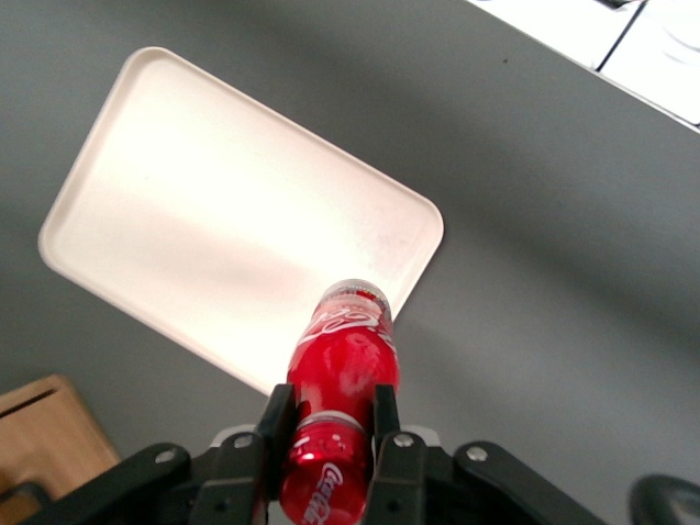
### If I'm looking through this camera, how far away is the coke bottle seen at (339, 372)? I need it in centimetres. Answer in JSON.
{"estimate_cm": 15.5}

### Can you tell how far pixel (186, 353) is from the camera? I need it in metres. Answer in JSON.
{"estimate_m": 0.476}

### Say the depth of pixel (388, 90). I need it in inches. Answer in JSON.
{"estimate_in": 17.6}

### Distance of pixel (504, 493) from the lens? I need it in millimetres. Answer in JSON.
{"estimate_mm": 87}

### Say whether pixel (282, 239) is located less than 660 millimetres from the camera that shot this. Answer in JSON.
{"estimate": true}

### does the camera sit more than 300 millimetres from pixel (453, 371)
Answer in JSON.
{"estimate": true}

